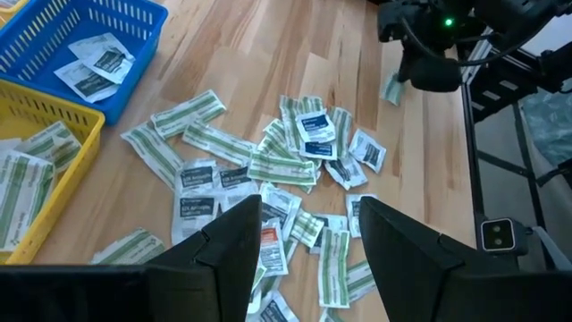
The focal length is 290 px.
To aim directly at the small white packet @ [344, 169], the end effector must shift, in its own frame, down.
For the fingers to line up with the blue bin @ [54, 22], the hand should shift 26.5 cm to the left.
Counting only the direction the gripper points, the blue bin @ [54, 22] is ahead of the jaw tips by 24.8 cm.
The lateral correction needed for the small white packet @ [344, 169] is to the right.
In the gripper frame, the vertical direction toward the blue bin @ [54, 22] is up.
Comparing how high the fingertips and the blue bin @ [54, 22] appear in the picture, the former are lower.
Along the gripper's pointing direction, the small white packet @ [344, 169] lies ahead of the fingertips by 27.0 cm.
